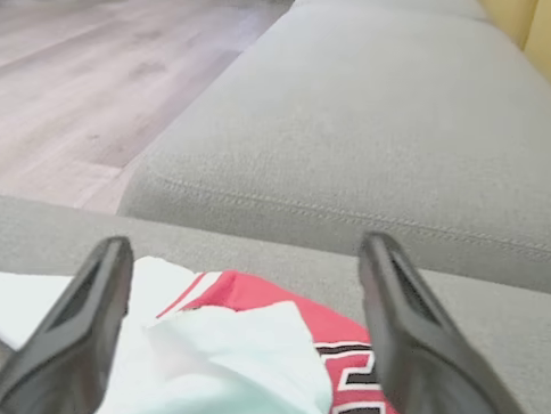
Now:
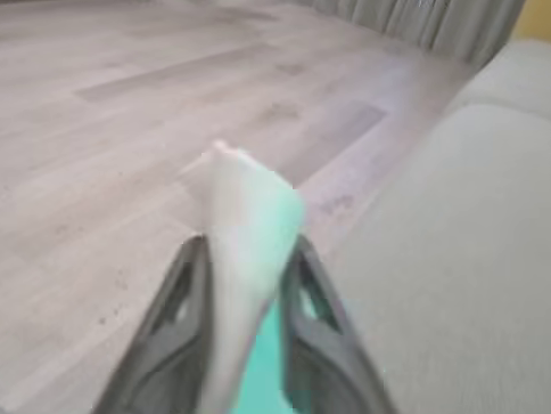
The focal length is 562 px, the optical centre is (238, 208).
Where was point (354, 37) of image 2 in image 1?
[203, 0]
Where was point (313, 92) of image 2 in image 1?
[174, 49]
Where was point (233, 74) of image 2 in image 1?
[97, 47]
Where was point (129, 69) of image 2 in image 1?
out of view
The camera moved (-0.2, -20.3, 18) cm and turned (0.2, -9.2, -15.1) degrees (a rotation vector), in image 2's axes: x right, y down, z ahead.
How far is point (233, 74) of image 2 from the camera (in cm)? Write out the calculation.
Match in image 1: (97, 47)
Lens distortion: small
Without the rotation = (97, 47) rotated by (-0.2, 9.2, 15.1) degrees = (234, 34)
Shift in y = 34 - 74 = -40 px
Pixels from centre = 34 - 208 = -174 px
Depth = (focal length * move down - pixels from centre * move ahead) / shift = (562 * (-20.3) - (-174) * 18) / (-40) = (-11408.6 - (-3132)) / (-40) = -8276.6 / (-40) = 206.9 cm
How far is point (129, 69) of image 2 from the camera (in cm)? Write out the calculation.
Match in image 1: out of view, so can't triangulate
Depth: about 190.6 cm
